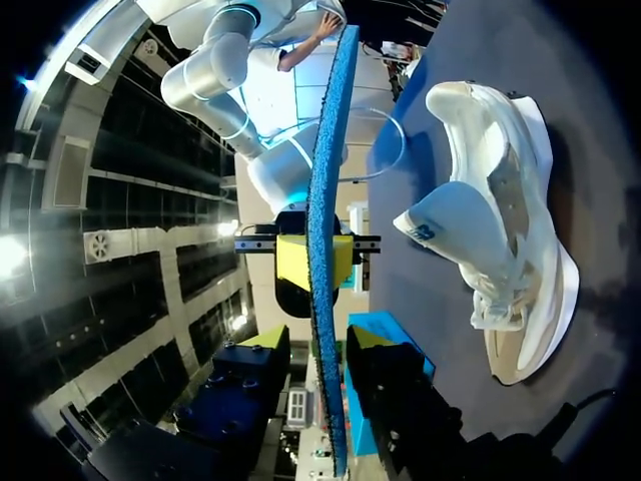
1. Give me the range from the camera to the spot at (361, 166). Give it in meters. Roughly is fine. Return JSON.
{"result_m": 2.0}
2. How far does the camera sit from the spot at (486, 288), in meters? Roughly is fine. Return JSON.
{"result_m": 0.1}
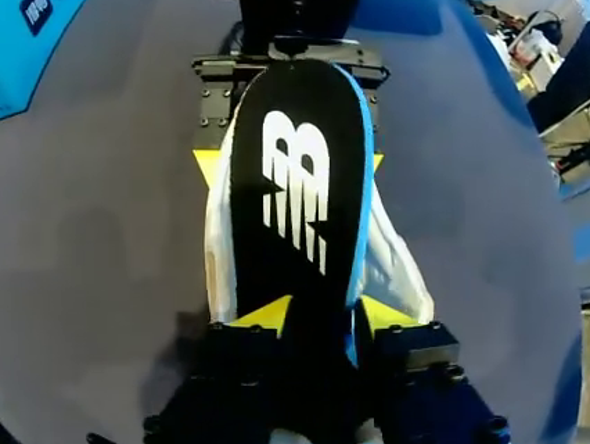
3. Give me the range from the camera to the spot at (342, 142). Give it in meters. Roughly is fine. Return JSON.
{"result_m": 0.1}
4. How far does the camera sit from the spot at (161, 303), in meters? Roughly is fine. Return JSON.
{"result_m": 0.2}
